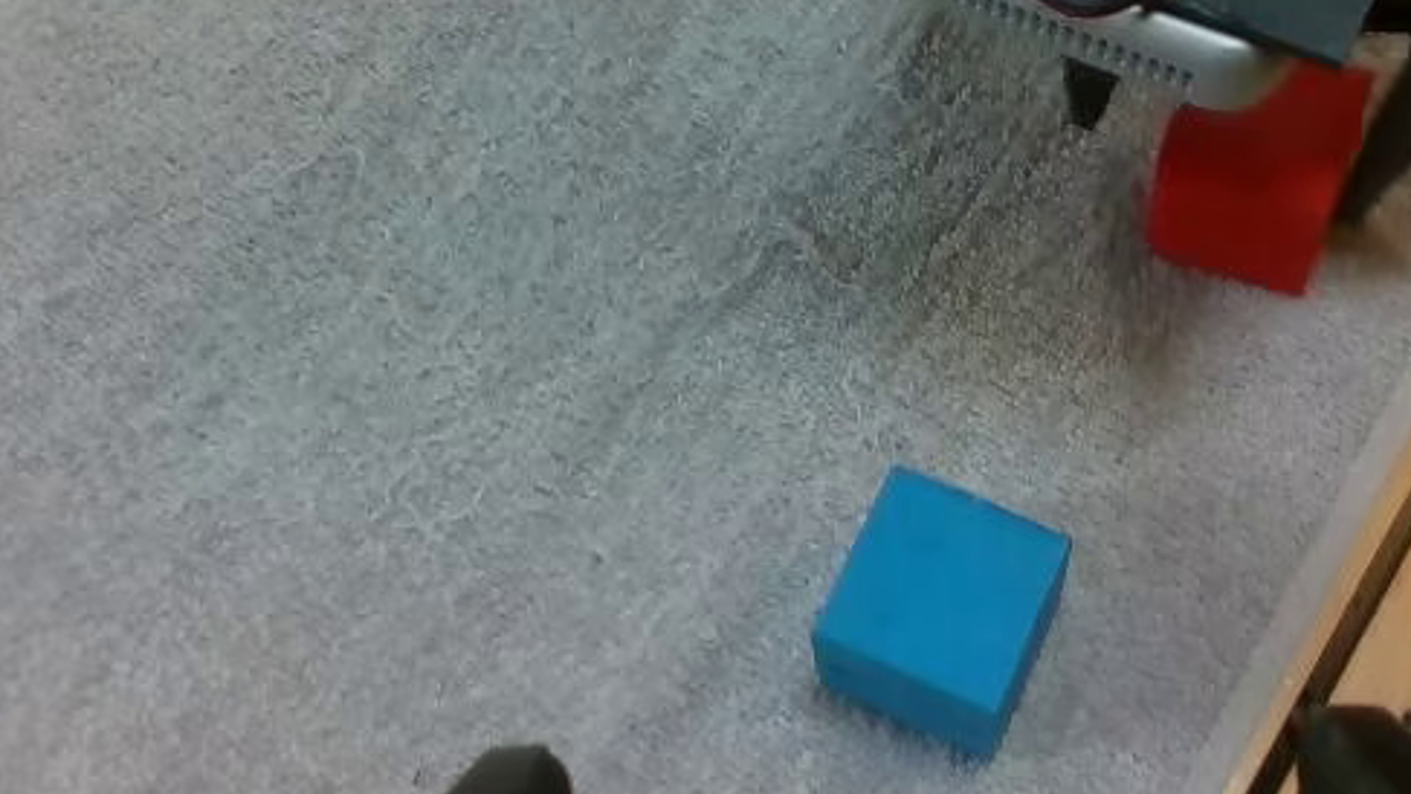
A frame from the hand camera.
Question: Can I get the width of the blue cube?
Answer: about 4.1 cm

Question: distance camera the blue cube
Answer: about 34.3 cm

